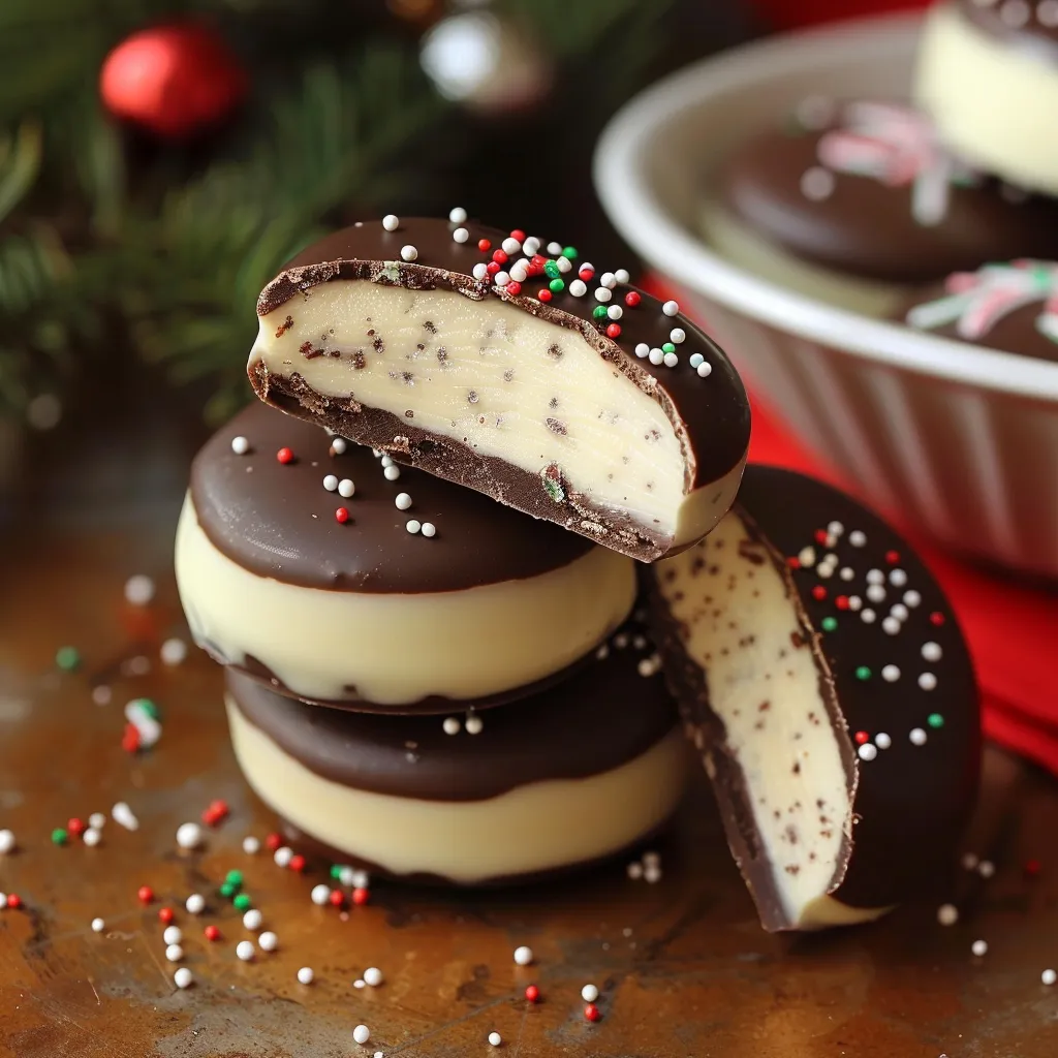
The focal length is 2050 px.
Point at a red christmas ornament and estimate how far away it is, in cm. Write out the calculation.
Location: (173, 80)
Endpoints: (99, 81), (246, 80)
Size in the image = sqrt((246 - 99)^2 + (81 - 80)^2) = 147 px
Physical size: about 2.8 cm
Depth = focal length * physical size / size in the image = 2050 * 2.8 / 147 = 39.0 cm
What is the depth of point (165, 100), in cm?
39.0
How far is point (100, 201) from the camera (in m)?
0.41
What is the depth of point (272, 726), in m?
0.32
